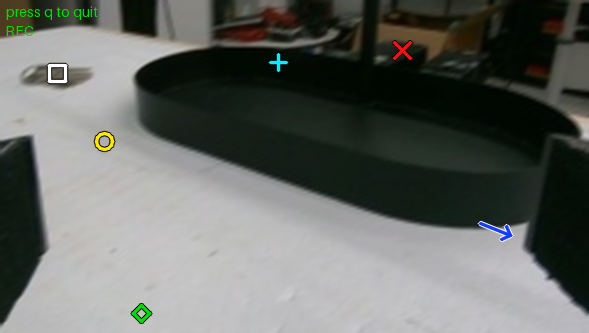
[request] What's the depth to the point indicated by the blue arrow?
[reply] 0.249 m
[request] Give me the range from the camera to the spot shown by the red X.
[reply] 1.832 m
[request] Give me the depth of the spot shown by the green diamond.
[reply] 0.188 m
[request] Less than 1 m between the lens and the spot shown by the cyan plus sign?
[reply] yes
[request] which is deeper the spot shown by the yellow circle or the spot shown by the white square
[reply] the spot shown by the white square
